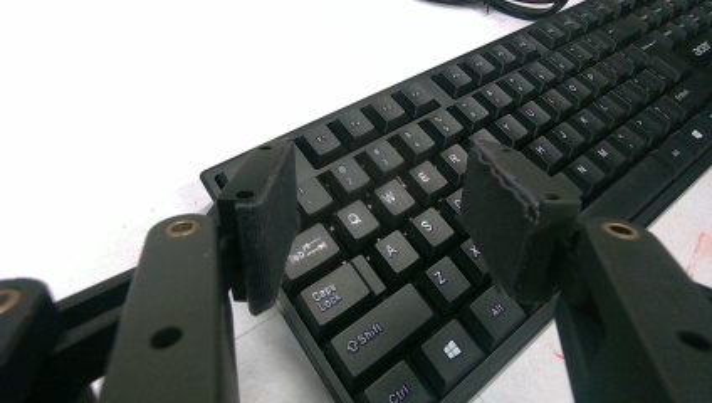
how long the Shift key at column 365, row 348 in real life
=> 3.8 cm
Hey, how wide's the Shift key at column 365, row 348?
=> 1.7 cm
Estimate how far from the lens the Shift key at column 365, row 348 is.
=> 12.0 cm
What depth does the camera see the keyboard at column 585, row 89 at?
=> 20.1 cm
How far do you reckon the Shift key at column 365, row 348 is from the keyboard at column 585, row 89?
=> 18.5 cm
